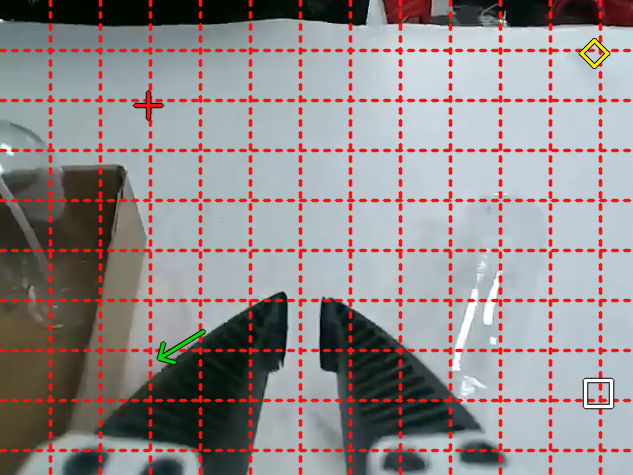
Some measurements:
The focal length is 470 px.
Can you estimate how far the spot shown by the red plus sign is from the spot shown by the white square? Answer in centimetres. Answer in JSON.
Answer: {"value_cm": 32.5}
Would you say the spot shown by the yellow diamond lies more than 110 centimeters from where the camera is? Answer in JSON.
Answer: {"value": false}
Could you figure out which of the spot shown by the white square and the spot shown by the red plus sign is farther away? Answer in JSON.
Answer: {"value": "spot shown by the red plus sign"}
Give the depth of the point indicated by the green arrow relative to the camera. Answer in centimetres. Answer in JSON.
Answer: {"value_cm": 21.0}
